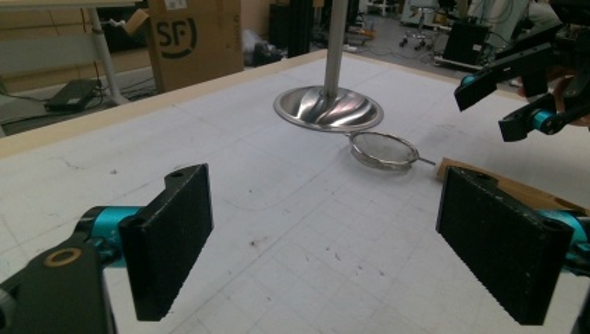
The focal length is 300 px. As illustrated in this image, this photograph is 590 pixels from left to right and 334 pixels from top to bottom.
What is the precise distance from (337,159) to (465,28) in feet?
10.802

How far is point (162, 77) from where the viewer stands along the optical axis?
1.718 meters

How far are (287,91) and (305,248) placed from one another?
0.285m

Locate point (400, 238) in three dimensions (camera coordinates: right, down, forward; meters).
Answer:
(0.078, 0.053, 0.225)

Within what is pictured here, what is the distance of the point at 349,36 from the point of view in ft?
12.180

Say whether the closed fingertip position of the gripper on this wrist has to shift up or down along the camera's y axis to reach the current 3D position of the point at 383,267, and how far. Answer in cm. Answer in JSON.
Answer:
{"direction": "down", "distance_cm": 6.0}

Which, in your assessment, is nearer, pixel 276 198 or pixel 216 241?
pixel 216 241

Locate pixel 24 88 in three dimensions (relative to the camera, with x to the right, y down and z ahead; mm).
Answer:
(-1644, -478, 1819)

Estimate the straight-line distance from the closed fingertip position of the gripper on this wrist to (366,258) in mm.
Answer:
116

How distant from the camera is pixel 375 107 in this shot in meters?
0.415

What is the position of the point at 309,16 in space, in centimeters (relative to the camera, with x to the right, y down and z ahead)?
(9.6, -102.7, 204.5)

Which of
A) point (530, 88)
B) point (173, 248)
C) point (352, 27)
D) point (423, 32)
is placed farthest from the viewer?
point (352, 27)

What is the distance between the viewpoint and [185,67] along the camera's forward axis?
5.764 feet

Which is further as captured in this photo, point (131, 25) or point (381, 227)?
point (131, 25)

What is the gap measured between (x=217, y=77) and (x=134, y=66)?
36.51 inches

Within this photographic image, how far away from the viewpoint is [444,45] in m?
3.373

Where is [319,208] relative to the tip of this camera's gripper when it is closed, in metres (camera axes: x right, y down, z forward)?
(0.010, 0.026, 0.134)

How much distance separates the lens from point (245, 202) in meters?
0.248

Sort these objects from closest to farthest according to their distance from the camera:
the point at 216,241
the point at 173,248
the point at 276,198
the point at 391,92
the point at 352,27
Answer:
the point at 173,248 < the point at 216,241 < the point at 276,198 < the point at 391,92 < the point at 352,27

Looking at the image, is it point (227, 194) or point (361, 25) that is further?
point (361, 25)

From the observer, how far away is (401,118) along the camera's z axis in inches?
15.76

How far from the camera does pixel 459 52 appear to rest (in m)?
3.001

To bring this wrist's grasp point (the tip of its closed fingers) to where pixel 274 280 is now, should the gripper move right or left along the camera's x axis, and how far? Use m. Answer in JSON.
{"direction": "left", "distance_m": 0.022}

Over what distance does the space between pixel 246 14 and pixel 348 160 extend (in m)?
3.061

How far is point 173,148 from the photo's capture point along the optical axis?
30.9cm

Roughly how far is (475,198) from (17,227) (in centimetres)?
28.1

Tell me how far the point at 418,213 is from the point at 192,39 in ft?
5.806
